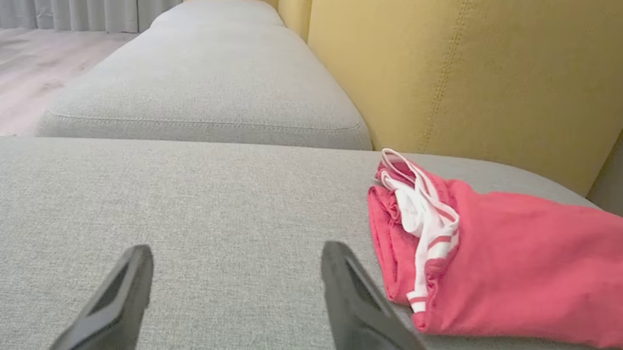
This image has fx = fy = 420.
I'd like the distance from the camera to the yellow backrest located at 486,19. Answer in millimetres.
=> Approximately 594mm.
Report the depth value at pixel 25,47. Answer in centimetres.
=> It's roughly 266.8cm from the lens.
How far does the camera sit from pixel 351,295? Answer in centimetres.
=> Around 8.9cm.
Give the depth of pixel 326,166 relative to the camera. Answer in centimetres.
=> Around 43.7cm.
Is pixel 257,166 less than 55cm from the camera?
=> Yep
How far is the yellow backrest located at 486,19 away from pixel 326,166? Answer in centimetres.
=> Roughly 31.4cm in a straight line.
